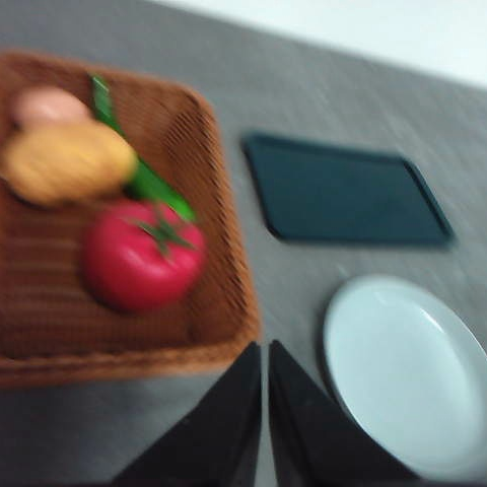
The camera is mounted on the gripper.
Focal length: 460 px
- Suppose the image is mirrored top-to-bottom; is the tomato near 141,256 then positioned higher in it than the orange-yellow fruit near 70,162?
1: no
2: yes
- 2
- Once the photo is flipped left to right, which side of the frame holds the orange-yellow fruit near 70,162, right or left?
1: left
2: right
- 2
